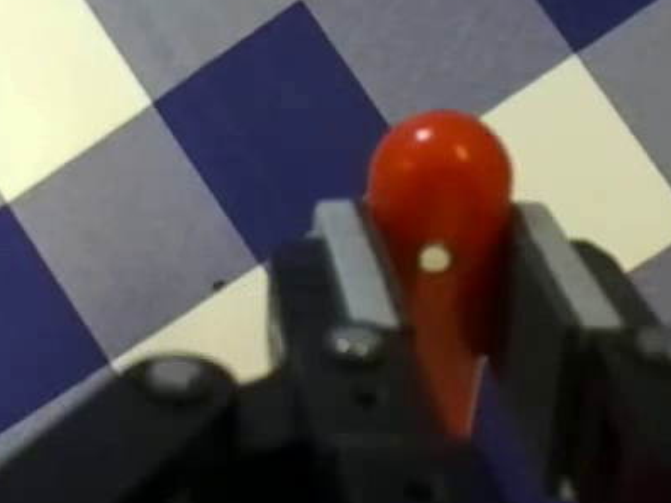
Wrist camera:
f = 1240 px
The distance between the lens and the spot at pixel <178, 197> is 27cm.
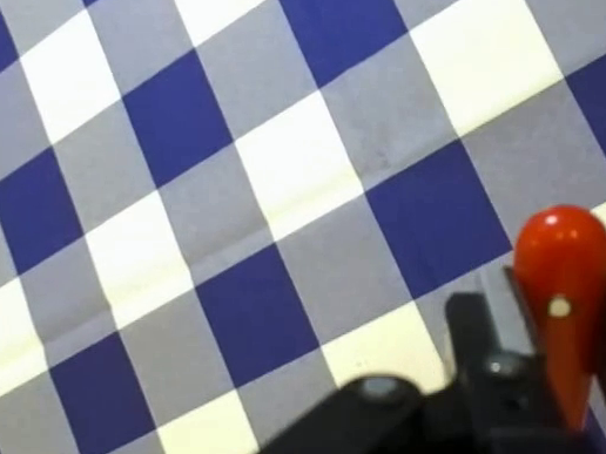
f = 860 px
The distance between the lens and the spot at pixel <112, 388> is 36cm.
